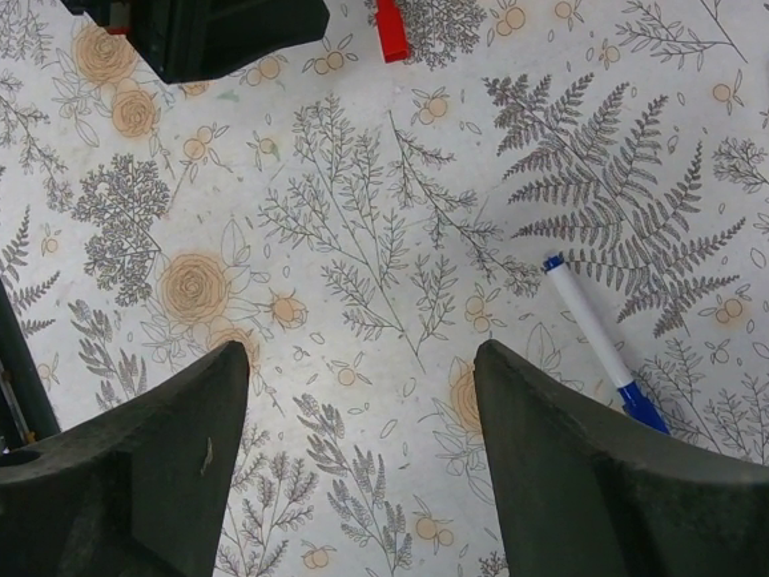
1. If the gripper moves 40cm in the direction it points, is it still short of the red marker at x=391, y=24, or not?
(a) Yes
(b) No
b
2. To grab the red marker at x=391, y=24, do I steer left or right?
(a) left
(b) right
b
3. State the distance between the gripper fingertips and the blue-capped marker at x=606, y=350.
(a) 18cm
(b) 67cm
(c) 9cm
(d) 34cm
a
